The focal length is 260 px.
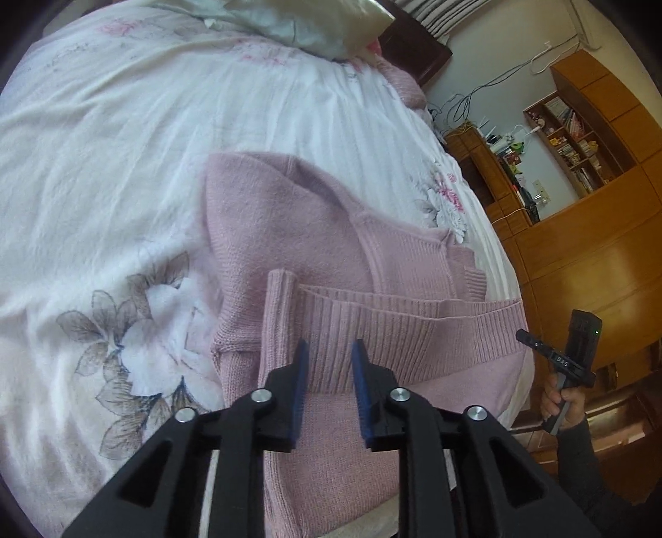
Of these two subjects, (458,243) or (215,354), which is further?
(458,243)

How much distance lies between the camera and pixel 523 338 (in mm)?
303

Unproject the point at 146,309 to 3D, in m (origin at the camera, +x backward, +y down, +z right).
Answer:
(-0.131, 0.018, -0.117)

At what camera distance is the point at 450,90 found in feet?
4.96

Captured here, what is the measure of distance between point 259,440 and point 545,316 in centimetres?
194.1

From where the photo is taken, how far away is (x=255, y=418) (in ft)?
0.22

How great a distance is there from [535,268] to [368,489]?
1884mm

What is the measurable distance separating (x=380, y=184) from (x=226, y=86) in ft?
0.88

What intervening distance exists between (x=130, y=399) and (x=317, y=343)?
0.13 metres

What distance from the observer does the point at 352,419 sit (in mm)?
179

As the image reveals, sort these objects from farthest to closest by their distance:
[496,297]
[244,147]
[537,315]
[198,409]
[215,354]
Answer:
[537,315] > [496,297] > [244,147] > [215,354] > [198,409]

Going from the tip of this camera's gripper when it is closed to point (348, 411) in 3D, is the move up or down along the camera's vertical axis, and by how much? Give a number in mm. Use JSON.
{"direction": "down", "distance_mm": 68}

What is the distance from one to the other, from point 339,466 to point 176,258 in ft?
0.64

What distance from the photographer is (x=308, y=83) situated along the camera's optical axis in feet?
1.19

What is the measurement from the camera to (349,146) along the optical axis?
0.34 metres

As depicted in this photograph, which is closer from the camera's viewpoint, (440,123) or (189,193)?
(189,193)

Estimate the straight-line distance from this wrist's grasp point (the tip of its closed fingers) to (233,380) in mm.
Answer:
71

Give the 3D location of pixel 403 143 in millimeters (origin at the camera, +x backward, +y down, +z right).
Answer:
(-482, -300, 162)

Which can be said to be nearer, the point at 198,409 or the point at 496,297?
the point at 198,409

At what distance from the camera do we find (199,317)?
0.498ft

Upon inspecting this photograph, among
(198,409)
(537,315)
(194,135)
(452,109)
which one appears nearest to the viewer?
(198,409)

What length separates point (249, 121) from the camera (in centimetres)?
24.6

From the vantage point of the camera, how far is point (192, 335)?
0.14 m

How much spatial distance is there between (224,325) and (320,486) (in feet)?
0.46

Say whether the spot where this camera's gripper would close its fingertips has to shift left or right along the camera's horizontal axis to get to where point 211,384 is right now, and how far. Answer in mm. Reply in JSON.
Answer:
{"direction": "left", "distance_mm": 75}

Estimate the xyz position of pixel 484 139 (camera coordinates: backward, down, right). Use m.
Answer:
(-1.755, -1.301, 1.434)

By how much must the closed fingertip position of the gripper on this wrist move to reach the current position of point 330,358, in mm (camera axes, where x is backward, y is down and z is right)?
(-43, 20, 1)
